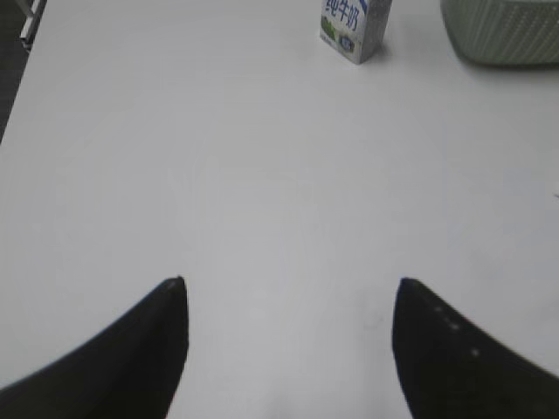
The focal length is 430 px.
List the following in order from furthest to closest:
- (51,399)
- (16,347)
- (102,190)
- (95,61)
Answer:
(95,61), (102,190), (16,347), (51,399)

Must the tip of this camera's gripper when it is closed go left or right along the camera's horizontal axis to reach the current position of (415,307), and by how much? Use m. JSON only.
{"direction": "right", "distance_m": 0.029}

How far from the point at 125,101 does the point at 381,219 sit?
0.979 ft

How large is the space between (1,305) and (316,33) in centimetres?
42.0

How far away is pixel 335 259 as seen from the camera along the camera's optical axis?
0.372 metres

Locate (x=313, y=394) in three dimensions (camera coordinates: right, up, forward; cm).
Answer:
(2.3, -14.8, 32.2)

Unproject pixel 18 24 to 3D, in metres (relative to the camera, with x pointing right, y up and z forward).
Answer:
(-0.990, 0.649, 1.623)

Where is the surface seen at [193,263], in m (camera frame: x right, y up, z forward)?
(-0.078, -0.058, 0.376)

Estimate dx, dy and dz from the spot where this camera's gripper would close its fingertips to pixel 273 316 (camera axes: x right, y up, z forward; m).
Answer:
(-0.009, -0.066, 0.231)

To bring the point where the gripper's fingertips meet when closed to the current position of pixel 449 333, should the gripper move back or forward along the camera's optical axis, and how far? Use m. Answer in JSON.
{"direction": "back", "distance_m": 0.032}

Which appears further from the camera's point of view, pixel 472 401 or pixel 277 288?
pixel 277 288

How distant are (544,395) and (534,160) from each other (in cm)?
40.5

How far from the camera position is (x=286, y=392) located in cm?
32.4

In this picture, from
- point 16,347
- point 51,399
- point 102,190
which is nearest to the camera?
point 51,399

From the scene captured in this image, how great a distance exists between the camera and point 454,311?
0.099 meters

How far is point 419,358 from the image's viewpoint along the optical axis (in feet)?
0.329

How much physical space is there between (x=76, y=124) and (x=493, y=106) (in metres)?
0.435

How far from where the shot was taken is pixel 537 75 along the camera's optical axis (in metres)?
0.462

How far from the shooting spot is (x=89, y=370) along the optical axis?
0.073 m

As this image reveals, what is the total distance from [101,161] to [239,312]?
211 millimetres

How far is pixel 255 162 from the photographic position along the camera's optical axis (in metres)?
0.424

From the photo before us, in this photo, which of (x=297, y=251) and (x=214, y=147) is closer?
(x=297, y=251)

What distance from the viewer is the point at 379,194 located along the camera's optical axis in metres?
0.402

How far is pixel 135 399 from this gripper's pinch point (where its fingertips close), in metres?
0.048

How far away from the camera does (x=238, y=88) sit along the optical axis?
0.471 meters

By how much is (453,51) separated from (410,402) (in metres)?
0.462

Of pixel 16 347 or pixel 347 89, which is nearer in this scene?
pixel 16 347
